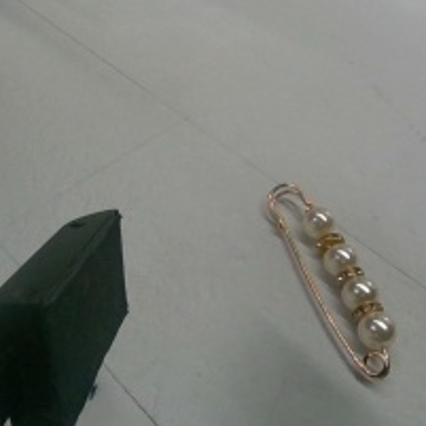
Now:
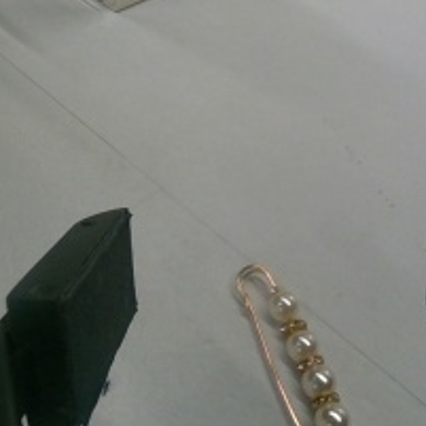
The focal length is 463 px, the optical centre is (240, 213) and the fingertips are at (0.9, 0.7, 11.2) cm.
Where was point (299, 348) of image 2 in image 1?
[338, 261]
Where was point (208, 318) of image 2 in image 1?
[239, 237]
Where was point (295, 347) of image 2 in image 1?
[332, 260]
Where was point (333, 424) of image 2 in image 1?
[379, 333]
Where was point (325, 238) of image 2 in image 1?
[357, 165]
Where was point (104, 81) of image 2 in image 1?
[125, 25]
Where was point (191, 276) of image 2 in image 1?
[220, 197]
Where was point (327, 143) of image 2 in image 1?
[354, 83]
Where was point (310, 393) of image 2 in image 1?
[351, 304]
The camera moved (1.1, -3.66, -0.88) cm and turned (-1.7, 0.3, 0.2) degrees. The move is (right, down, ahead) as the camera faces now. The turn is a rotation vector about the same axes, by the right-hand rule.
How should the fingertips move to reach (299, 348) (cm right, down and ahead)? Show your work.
Match in image 1: (338, 261)
Lens distortion: small
Corrected for the turn = (338, 261) rotated by (1.7, -0.3, -0.2) degrees = (335, 247)
Parallax in y = 247 - 348 = -101 px
Pixels from centre = 247 - 213 = 34 px
Depth = (focal length · move down - pixels from centre · move ahead) / parallax = (463 · (-3.66) - 34 · (-0.88)) / (-101) = (-1694.58 - (-29.92)) / (-101) = -1664.66 / (-101) = 16.5 cm
Right of the camera = (x - centre x) · depth / focal length = (299 - 240) · 16.5 / 463 = 2.1 cm
Down from the camera = (y - centre y) · depth / focal length = (348 - 213) · 16.5 / 463 = 4.8 cm
Offset = (right, down, depth) - fingertips = (2.1, 4.8, 16.5) - (0.9, 0.7, 11.2) = (1.2, 4.1, 5.3) cm
Between the fingers? no
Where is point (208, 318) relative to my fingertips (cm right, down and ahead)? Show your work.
Match in image 1: (239, 237)
Lens distortion: small
Corrected for the turn = (239, 237) rotated by (1.7, -0.3, -0.2) degrees = (237, 223)
Parallax in y = 223 - 318 = -95 px
Pixels from centre = 223 - 213 = 10 px
Depth = (focal length · move down - pixels from centre · move ahead) / parallax = (463 · (-3.66) - 10 · (-0.88)) / (-95) = (-1694.58 - (-8.8)) / (-95) = -1685.78 / (-95) = 17.7 cm
Right of the camera = (x - centre x) · depth / focal length = (208 - 240) · 17.7 / 463 = -1.2 cm
Down from the camera = (y - centre y) · depth / focal length = (318 - 213) · 17.7 / 463 = 4.0 cm
Offset = (right, down, depth) - fingertips = (-1.2, 4.0, 17.7) - (0.9, 0.7, 11.2) = (-2.1, 3.3, 6.5) cm
Between the fingers? no
